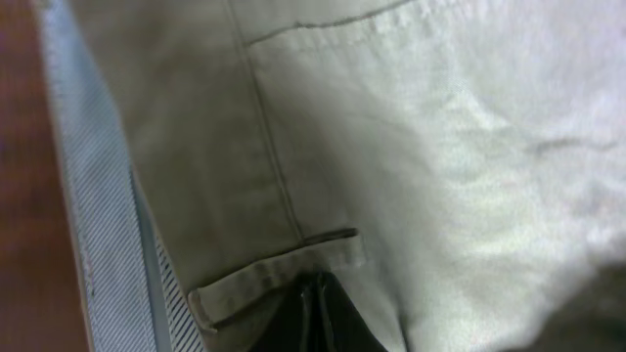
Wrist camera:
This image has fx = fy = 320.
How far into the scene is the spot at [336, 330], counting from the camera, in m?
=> Looks like 0.061 meters.
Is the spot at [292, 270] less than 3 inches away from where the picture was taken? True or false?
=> False
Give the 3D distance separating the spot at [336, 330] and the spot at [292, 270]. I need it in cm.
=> Approximately 4.3 centimeters.
